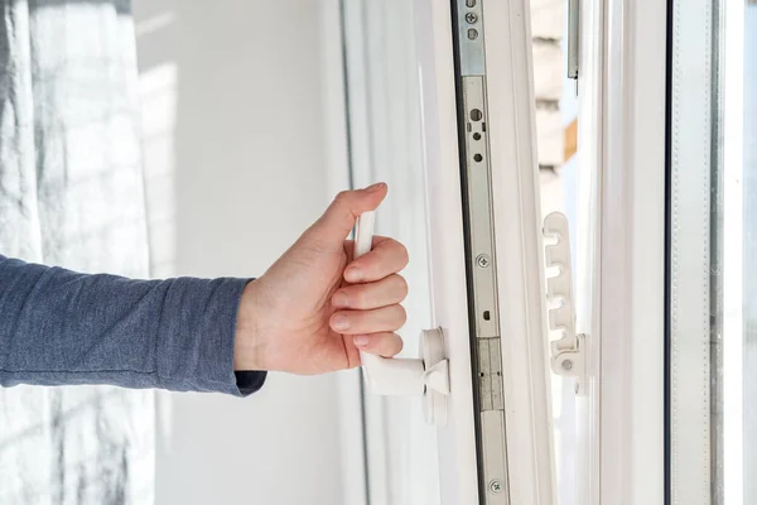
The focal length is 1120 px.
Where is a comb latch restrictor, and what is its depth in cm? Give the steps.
Location: (563, 304)
Endpoints: (553, 212), (577, 393)
Size in pixels = √((577 − 553)² + (393 − 212)²) = 183 px
True size ≈ 12.7 cm
Depth = focal length × true size ÷ size in pixels = 1120 × 12.7 ÷ 183 = 77.7 cm
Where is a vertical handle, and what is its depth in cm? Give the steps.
Location: (379, 365)
Endpoints: (360, 216), (398, 394)
Size in pixels = √((398 − 360)² + (394 − 216)²) = 182 px
True size ≈ 12.7 cm
Depth = focal length × true size ÷ size in pixels = 1120 × 12.7 ÷ 182 = 78.2 cm
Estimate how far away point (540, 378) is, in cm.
73.6
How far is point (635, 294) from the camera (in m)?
0.71
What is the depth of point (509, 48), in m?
0.72
